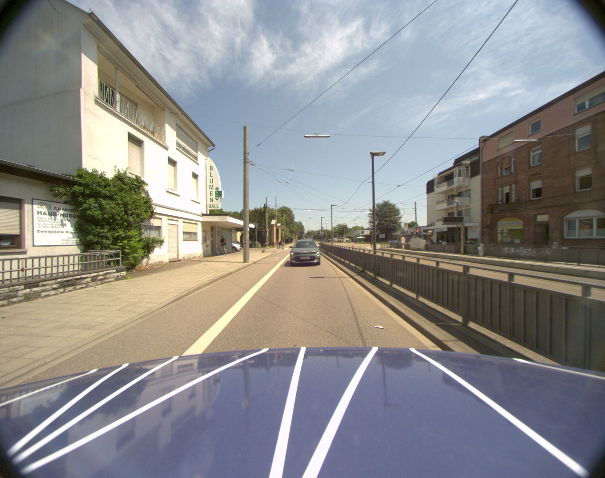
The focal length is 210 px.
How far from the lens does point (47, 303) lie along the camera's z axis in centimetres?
536

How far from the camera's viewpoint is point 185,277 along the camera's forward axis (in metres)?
9.10

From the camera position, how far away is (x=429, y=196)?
39.7 metres

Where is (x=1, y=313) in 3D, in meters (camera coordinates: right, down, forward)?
(-6.48, 1.53, 4.55)

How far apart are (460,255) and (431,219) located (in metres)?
24.0

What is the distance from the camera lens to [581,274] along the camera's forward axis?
8820 mm

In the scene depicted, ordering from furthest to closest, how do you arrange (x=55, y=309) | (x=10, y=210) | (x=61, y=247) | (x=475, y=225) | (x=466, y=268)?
1. (x=475, y=225)
2. (x=466, y=268)
3. (x=61, y=247)
4. (x=10, y=210)
5. (x=55, y=309)

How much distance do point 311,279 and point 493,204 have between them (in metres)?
29.7

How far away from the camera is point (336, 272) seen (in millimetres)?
10788

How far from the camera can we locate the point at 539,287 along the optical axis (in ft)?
25.7

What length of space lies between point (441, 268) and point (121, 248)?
16.5 m

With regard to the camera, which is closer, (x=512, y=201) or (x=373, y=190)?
(x=373, y=190)

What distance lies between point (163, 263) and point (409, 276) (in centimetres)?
1329

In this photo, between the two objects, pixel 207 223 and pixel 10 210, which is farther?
pixel 207 223

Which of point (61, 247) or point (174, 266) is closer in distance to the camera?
point (61, 247)

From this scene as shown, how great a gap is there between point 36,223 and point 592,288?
19166 millimetres

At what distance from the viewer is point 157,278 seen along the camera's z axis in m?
9.01

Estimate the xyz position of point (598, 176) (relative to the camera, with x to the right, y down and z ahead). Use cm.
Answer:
(2339, -514, 1687)

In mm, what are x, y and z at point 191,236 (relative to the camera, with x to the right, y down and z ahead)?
(-8541, -359, 16256)

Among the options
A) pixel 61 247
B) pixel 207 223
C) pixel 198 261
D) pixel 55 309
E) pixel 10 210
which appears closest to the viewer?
pixel 55 309

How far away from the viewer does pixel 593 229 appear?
17371 mm

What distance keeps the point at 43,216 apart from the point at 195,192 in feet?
34.5

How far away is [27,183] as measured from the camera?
254 inches
